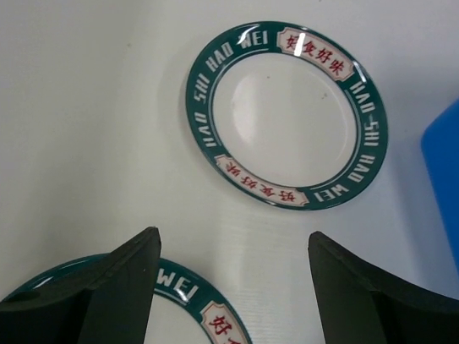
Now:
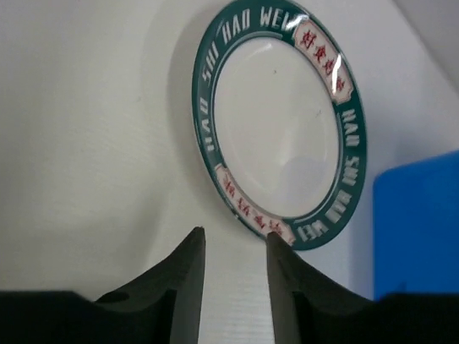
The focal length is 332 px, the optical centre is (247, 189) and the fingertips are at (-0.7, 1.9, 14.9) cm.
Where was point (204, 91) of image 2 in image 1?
[199, 107]
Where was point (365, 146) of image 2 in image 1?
[383, 109]
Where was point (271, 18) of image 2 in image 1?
[251, 40]
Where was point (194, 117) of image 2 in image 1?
[191, 127]
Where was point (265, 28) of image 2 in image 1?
[248, 49]
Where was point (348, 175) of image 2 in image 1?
[369, 139]
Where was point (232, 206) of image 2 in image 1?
[235, 182]
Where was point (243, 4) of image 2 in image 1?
[222, 40]
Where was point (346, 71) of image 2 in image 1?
[341, 53]
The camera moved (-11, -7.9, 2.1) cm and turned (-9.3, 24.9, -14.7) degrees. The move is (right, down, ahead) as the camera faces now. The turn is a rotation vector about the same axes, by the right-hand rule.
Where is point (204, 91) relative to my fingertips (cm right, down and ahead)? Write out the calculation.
In image 1: (199, 107)
Lens distortion: small
Corrected for the turn = (199, 107) rotated by (9.3, -24.9, 14.7) degrees = (61, -7)
Shift in x = 61 - 204 = -143 px
Pixels from centre = 61 - 247 = -186 px
Depth = (focal length * move right - pixels from centre * move ahead) / shift = (332 * (-11) - (-186) * 2.1) / (-143) = (-3652 - (-390.6)) / (-143) = -3261.4 / (-143) = 22.8 cm
Right of the camera = (x - centre x) * depth / focal length = (204 - 247) * 22.8 / 332 = -3.0 cm
Down from the camera = (y - centre y) * depth / focal length = (91 - 189) * 22.8 / 332 = -6.7 cm
Offset = (right, down, depth) - fingertips = (-3.0, -6.7, 22.8) - (-0.7, 1.9, 14.9) = (-2.3, -8.6, 7.9) cm
Between the fingers? no
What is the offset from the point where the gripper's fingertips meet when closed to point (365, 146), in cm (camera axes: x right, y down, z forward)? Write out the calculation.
In image 1: (383, 109)
Lens distortion: small
Corrected for the turn = (383, 109) rotated by (9.3, -24.9, 14.7) degrees = (257, 77)
Shift in x = 257 - 365 = -108 px
Pixels from centre = 257 - 247 = 10 px
Depth = (focal length * move right - pixels from centre * move ahead) / shift = (332 * (-11) - 10 * 2.1) / (-108) = (-3652 - 21) / (-108) = -3673 / (-108) = 34.0 cm
Right of the camera = (x - centre x) * depth / focal length = (365 - 247) * 34.0 / 332 = 12.1 cm
Down from the camera = (y - centre y) * depth / focal length = (146 - 189) * 34.0 / 332 = -4.4 cm
Offset = (right, down, depth) - fingertips = (12.1, -4.4, 34.0) - (-0.7, 1.9, 14.9) = (12.8, -6.3, 19.1) cm
Between the fingers? no
